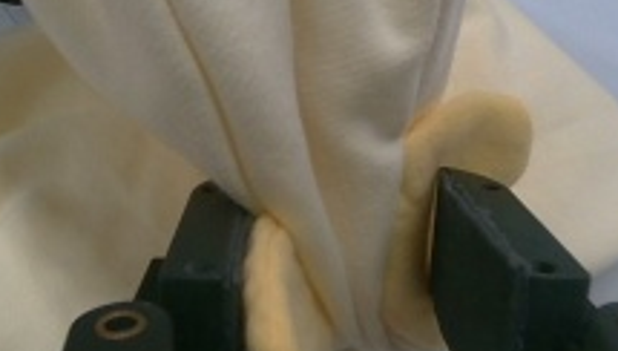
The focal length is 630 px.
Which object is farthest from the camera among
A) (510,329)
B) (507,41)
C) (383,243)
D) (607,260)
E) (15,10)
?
(15,10)

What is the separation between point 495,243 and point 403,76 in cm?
2.5

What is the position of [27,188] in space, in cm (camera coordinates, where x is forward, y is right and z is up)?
(13.6, -6.2, -0.3)

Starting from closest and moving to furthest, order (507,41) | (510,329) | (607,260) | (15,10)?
1. (510,329)
2. (607,260)
3. (507,41)
4. (15,10)

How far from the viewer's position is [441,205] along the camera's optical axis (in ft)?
0.316

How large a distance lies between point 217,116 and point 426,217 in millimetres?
39

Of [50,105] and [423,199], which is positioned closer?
[423,199]

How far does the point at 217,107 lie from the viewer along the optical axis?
0.081 metres

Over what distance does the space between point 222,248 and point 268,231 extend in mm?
11

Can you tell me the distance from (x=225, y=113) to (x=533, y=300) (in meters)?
0.044

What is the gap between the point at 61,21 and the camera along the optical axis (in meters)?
0.085

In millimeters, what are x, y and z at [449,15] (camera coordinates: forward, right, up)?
(87, 19, 22)

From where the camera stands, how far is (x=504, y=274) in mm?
76

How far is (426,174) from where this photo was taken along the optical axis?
0.098m

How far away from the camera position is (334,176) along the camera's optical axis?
0.293 feet

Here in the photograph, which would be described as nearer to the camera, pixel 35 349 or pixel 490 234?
pixel 490 234

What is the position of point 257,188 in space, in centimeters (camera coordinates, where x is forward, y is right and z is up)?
(8.8, -0.7, -0.2)

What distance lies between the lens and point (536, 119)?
0.166 m

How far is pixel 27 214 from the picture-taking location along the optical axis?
12.9 cm

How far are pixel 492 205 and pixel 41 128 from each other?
114 millimetres

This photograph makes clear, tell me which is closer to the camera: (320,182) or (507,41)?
(320,182)

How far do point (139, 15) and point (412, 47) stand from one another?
1.38 inches

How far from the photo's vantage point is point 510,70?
0.559 feet
